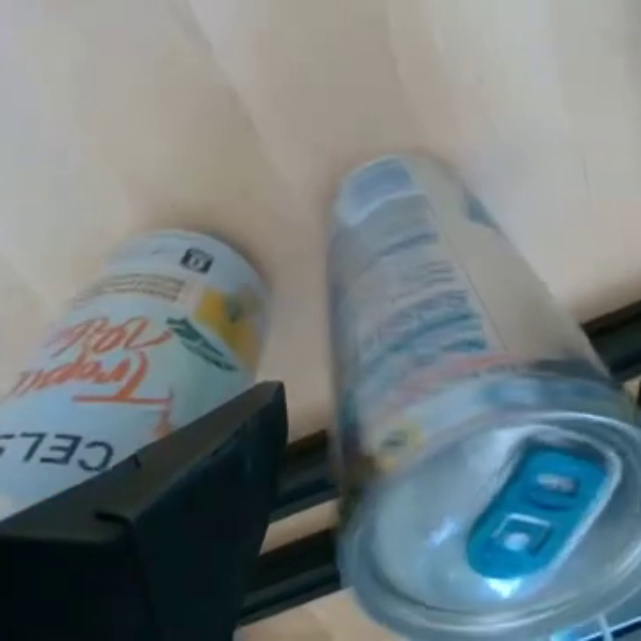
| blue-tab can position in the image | (485, 472) |
